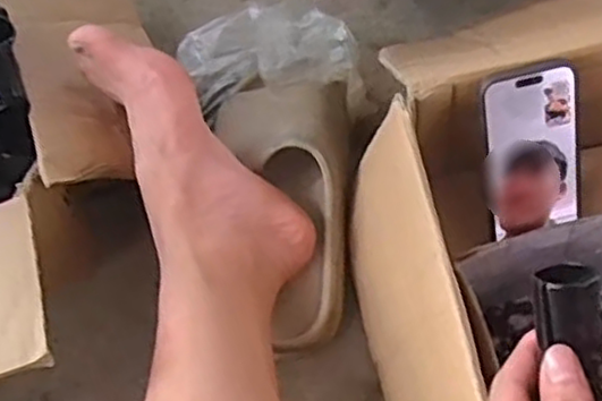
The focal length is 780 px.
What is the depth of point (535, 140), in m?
0.570
